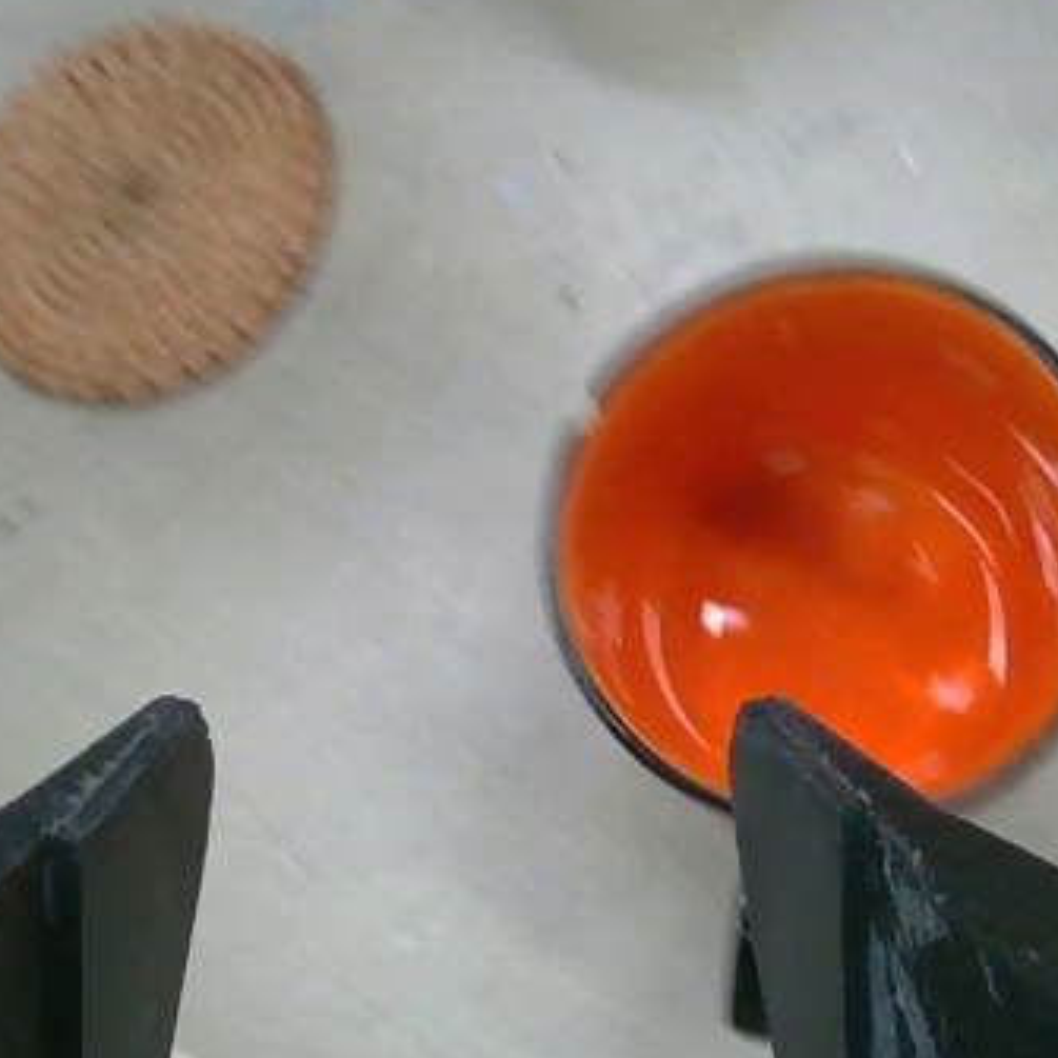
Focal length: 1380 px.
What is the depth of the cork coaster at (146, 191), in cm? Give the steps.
Real span ~ 10.7 cm
Edge pixels: (48, 394), (229, 32)
Span in the image = sqrt((229 - 48)**2 + (394 - 32)**2) = 405 px
Distance = focal length * real span / span in the image = 1380 * 10.7 / 405 = 36.5 cm
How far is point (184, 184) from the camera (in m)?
0.352
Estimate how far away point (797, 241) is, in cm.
31.6
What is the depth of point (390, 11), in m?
0.356
